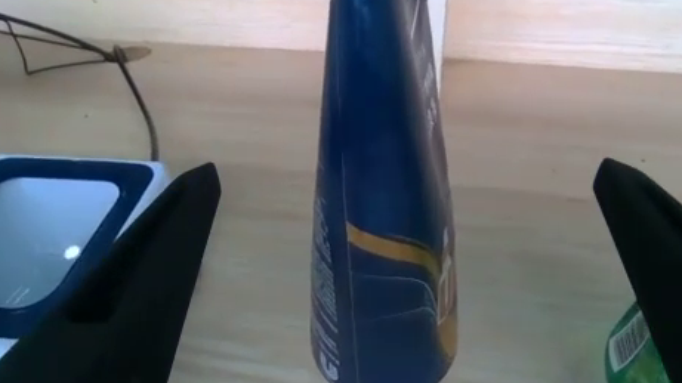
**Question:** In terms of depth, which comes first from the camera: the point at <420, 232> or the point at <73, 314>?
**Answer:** The point at <73, 314>

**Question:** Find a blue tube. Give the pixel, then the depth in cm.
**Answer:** <380, 184>, 10.5 cm

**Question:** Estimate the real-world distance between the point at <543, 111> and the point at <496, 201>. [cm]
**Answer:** 12.6 cm

